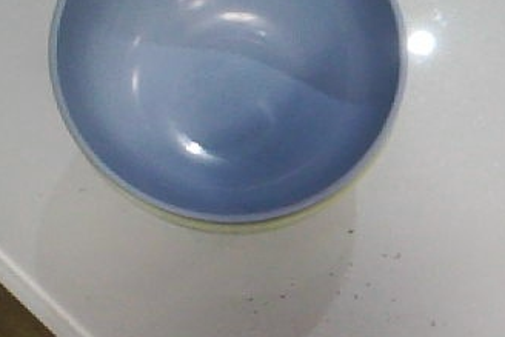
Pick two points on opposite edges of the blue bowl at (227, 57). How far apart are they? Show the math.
True span ≈ 13.3 cm
Opposite edges: (51, 56), (402, 56)
Apparent span = 402 - 51 = 351 px
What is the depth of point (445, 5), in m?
0.38
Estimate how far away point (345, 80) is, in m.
0.33
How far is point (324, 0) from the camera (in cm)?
32.3
